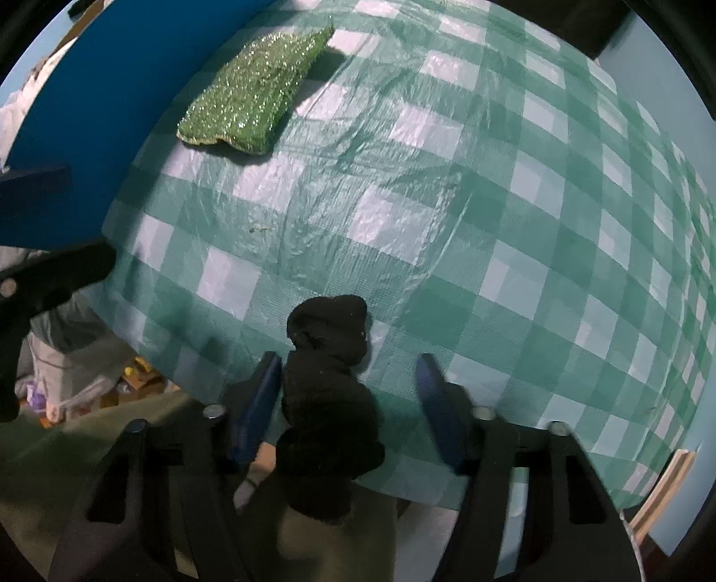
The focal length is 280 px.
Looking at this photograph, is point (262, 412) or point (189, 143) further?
point (189, 143)

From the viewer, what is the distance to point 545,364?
13.0cm

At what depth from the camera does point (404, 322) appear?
0.455ft

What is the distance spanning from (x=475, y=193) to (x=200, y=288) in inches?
6.59

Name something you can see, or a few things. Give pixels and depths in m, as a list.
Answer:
- green sparkly scrubbing cloth (255, 90): 0.131 m

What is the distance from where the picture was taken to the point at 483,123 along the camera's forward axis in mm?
134

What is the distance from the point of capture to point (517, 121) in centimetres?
13.1

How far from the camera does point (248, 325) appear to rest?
145 mm

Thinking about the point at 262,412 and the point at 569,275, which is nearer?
the point at 262,412

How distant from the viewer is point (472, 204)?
0.135 m

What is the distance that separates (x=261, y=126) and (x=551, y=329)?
8.17 inches

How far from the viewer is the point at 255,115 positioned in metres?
0.132

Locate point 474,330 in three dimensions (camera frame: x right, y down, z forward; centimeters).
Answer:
(6.8, 2.1, 13.5)

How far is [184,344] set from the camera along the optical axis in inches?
5.84

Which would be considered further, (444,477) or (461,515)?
(444,477)

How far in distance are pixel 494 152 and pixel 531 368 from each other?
0.130 m

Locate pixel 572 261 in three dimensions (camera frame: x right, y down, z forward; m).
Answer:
(0.140, -0.019, 0.128)

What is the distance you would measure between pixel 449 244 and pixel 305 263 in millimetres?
76
